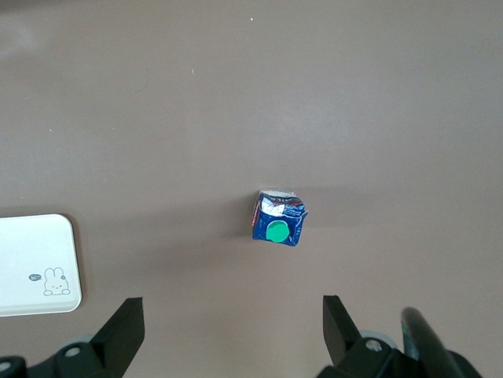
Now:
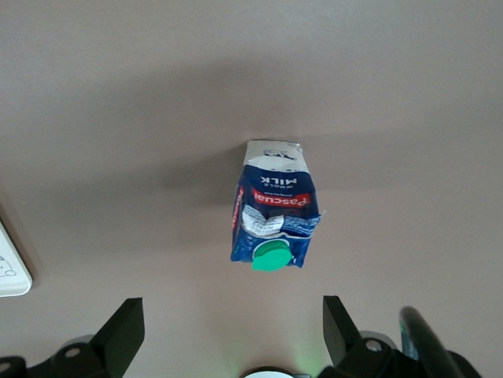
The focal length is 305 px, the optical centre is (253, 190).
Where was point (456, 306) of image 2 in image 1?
hidden
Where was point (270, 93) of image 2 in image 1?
[275, 159]
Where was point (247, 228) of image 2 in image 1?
[264, 210]
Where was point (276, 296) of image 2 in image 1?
[277, 321]
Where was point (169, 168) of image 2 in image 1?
[205, 207]
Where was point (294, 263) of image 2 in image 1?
[291, 242]
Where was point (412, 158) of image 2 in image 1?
[369, 205]
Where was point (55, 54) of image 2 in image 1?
[147, 132]
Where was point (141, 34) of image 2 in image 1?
[201, 123]
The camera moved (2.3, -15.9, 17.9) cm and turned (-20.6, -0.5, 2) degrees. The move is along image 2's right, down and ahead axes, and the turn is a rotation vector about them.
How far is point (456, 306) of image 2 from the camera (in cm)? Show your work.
Match in image 1: hidden, so can't triangulate
Depth by eye ≈ 55.0 cm
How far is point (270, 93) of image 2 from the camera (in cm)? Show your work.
Match in image 1: (275, 159)
Lens distortion: small
Without the rotation = (275, 159) rotated by (20.6, 0.5, -2) degrees = (277, 38)
Disparity in y = 38 - 93 = -55 px
Pixels from centre = 38 - 190 = -152 px
Depth = (focal length * move down - pixels from centre * move ahead) / disparity = (305 * (-15.9) - (-152) * 17.9) / (-55) = (-4849.5 - (-2720.8)) / (-55) = -2128.7 / (-55) = 38.7 cm
